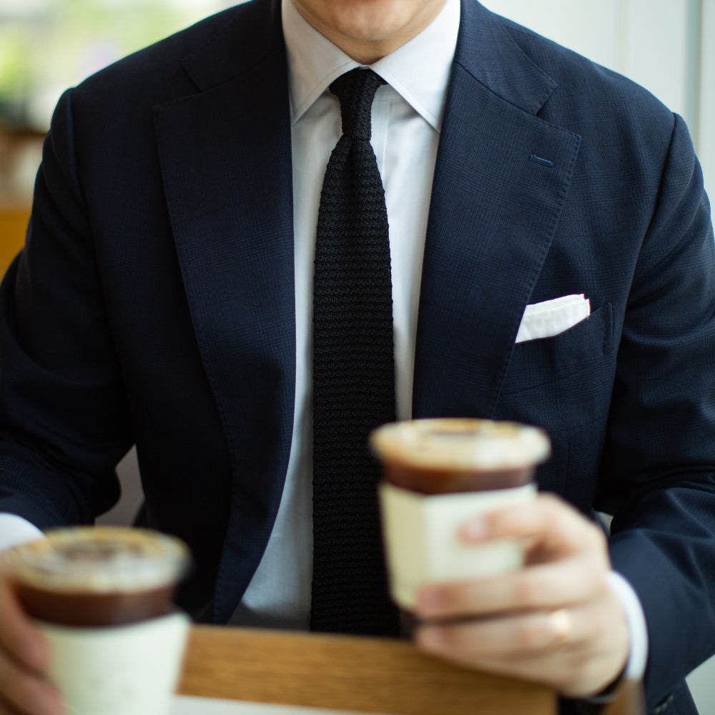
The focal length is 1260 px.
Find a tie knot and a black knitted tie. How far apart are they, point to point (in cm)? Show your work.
Tie knot: at (357, 100), depth ≈ 95.6 cm
Black knitted tie: at (349, 377), depth ≈ 93.7 cm
Gap across the image ≈ 21.0 cm
Depth gap = 95.6 - 93.7 = 1.9 cm
Distance = √(gap across the image² + depth gap²) = √(21.0² + 1.9²) = 21.1 cm
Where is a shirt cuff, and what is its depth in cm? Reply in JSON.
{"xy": [633, 625], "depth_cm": 75.5}
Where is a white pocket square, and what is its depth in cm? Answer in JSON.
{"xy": [553, 317], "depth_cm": 95.4}
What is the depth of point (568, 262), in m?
0.96
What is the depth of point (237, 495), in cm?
96.0
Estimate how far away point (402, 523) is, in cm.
63.0
